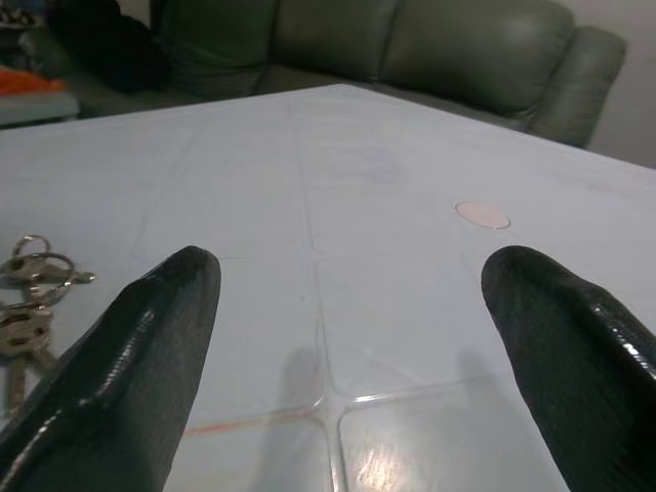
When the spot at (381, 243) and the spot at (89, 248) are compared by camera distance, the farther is the spot at (381, 243).
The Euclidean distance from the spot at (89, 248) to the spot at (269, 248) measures 10.6 cm.
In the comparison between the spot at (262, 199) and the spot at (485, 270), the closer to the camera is the spot at (485, 270).
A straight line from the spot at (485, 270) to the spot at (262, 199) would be 25.5 cm long.
